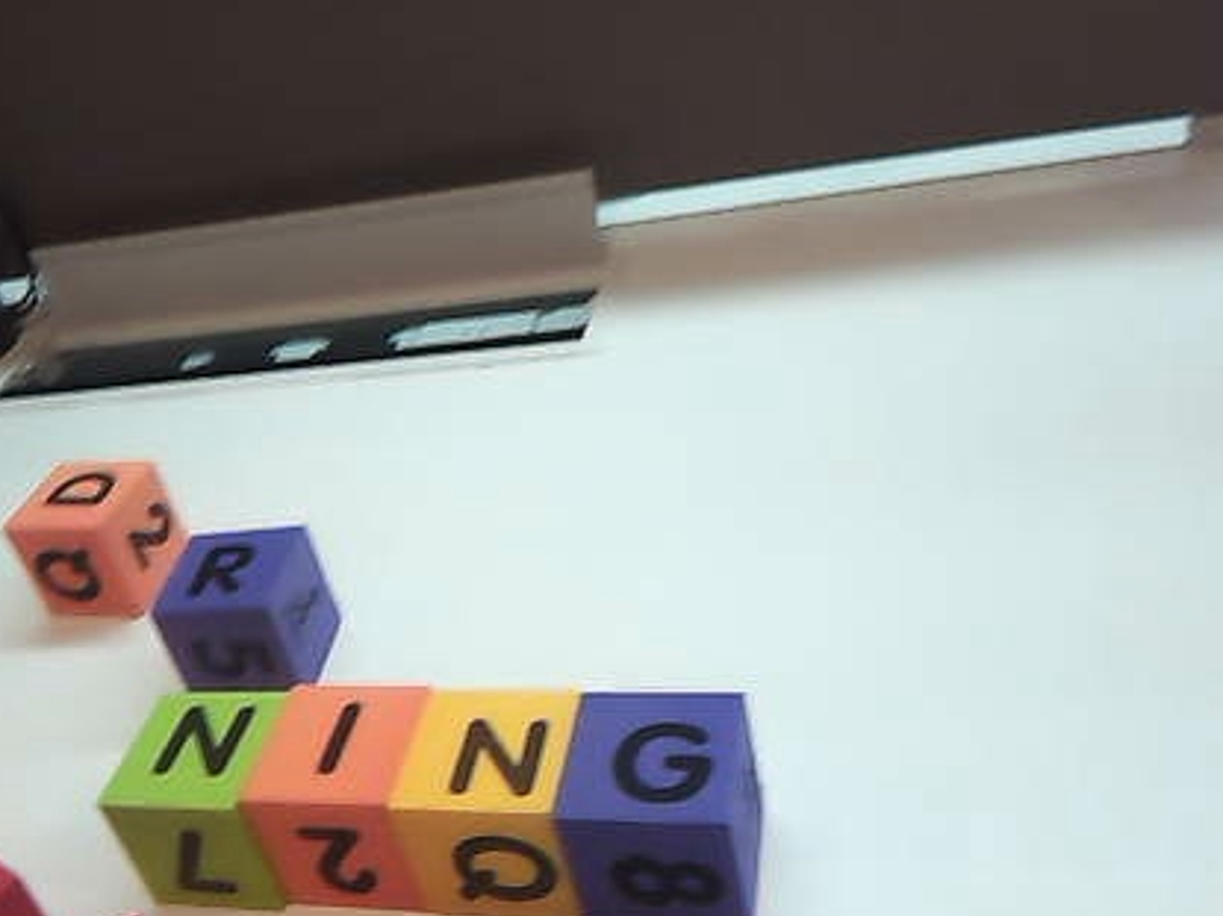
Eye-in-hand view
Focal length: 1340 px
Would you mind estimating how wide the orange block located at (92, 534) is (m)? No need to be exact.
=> 0.07 m
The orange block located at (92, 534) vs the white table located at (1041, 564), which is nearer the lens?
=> the white table
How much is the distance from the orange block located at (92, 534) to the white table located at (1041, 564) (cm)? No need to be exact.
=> 38 cm
